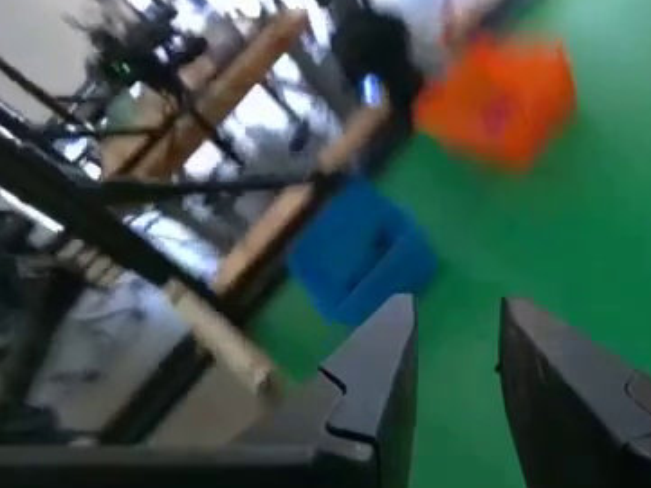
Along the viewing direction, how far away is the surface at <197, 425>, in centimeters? The surface at <197, 425> sits about 67.8 cm away.
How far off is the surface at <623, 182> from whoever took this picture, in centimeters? Maybe 42.7 cm.
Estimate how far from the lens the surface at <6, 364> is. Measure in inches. I'd say 29.9 in.
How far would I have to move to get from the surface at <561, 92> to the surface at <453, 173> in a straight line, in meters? About 0.140 m apart.
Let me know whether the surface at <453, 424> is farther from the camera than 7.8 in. yes
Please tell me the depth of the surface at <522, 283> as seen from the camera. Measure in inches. About 17.5 in from the camera.
